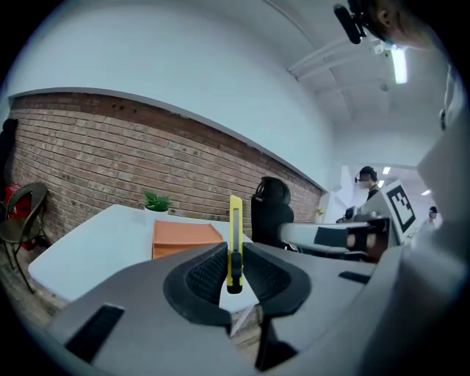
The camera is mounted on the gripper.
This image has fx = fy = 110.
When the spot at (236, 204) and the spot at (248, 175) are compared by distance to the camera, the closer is the spot at (236, 204).
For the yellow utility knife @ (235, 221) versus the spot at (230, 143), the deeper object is the spot at (230, 143).
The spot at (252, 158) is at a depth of 1066 millimeters.
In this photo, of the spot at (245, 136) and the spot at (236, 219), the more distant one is the spot at (245, 136).
